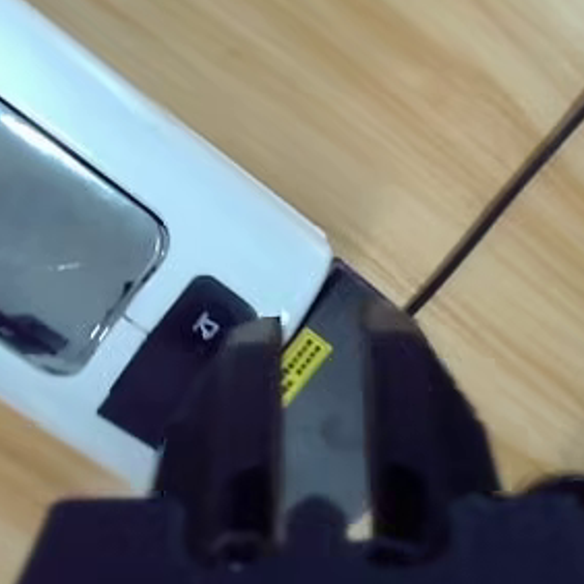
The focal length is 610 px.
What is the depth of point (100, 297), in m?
0.156
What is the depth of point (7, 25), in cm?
15.9
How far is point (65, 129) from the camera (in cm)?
15.5
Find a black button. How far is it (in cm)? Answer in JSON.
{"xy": [152, 388], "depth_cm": 16.3}
